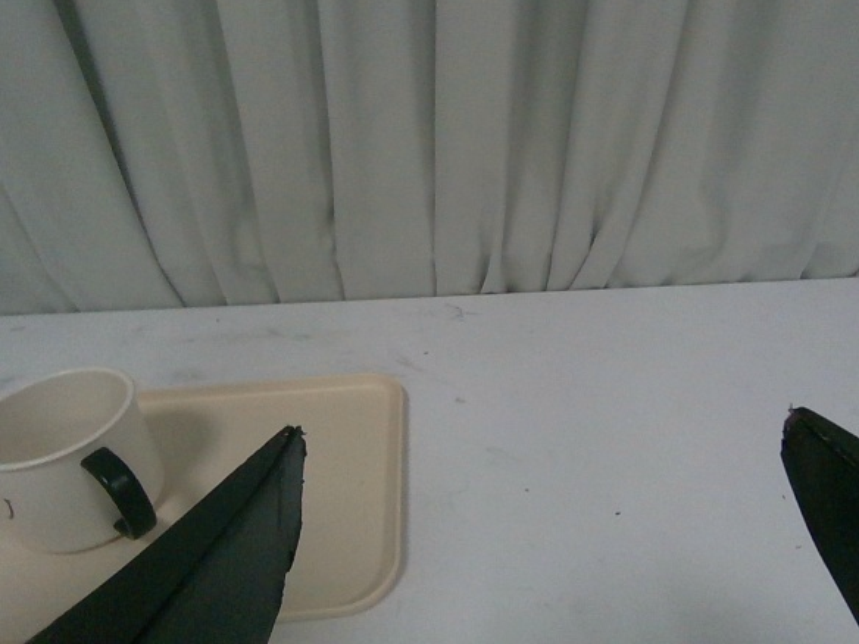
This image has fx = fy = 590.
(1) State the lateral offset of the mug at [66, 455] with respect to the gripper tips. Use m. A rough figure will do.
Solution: 0.24 m to the left.
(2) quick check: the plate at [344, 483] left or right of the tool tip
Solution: Left.
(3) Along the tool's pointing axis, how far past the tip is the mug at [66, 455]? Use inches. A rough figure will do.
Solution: About 7 in.
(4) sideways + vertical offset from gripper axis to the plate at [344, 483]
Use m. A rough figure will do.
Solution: 0.10 m to the left / 0.26 m down.
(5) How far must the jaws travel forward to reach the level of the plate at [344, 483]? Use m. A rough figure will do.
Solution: About 0.22 m.
